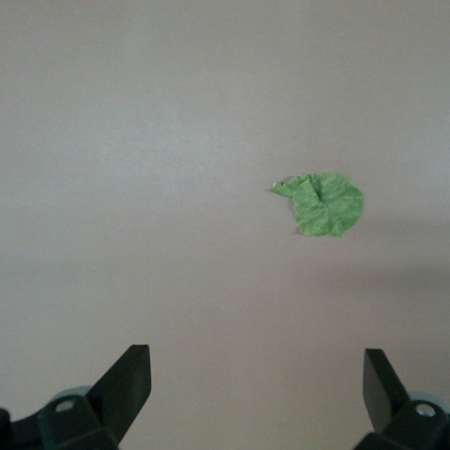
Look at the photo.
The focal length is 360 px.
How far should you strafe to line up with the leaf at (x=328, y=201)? Right 87 millimeters
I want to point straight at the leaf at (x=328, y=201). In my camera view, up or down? Up
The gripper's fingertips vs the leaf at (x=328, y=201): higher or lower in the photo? Lower
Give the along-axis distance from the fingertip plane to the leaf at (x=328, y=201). Approx. 427 millimeters
